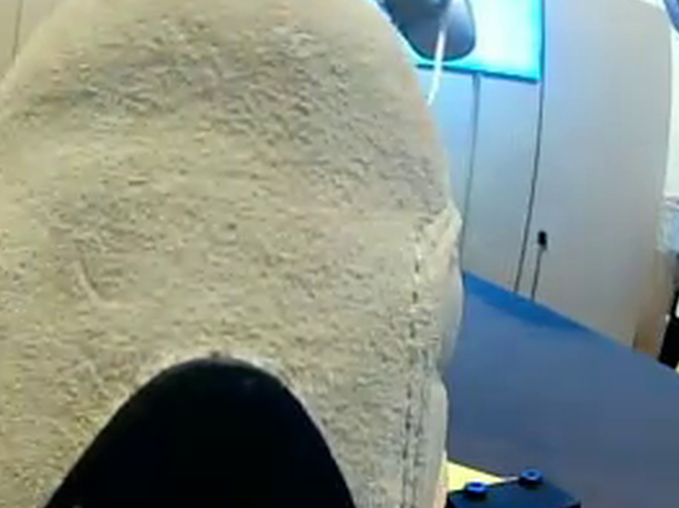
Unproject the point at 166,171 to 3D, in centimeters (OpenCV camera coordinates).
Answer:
(-2.2, -1.1, 6.6)

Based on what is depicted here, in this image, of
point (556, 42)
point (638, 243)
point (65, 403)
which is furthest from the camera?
point (638, 243)

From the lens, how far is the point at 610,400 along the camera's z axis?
10.70 inches

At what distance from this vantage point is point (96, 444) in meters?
0.057

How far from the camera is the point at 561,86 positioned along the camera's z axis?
7.690 ft

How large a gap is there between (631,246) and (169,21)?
9.708ft

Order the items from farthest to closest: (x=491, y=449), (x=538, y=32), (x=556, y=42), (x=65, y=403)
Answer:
(x=556, y=42) > (x=538, y=32) > (x=491, y=449) > (x=65, y=403)

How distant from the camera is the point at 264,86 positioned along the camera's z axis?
7.0cm

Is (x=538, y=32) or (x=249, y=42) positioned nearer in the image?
(x=249, y=42)

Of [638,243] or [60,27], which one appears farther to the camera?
[638,243]

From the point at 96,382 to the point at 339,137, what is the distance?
0.046m

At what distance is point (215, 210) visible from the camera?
0.067 meters

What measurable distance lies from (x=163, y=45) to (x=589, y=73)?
2.744m

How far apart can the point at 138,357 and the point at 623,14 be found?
2982 mm

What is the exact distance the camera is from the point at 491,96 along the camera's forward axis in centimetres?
230.1

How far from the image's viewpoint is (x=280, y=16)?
71 millimetres

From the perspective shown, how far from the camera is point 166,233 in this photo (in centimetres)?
6.5

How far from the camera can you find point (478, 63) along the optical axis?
1.567m

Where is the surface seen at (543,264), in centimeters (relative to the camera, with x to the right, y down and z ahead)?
(98.5, 5.1, 248.6)

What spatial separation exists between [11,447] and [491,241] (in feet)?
8.122

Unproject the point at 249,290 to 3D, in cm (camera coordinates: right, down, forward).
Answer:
(-1.1, 0.5, 6.8)

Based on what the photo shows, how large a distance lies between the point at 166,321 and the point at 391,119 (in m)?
0.043

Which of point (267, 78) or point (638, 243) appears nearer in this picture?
point (267, 78)
